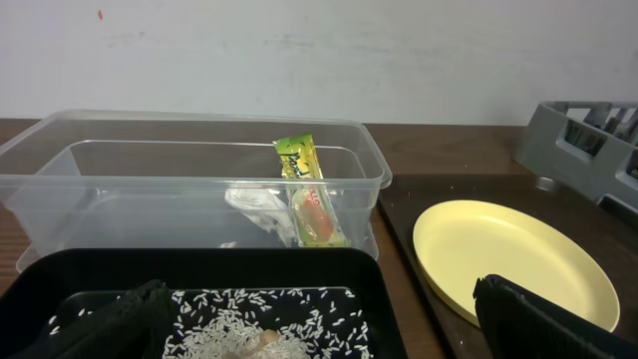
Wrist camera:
the black tray at (76,279) left-right offset from the jaws: 19.7cm left
hand lateral shift for the yellow-green plate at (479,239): 17.9cm right
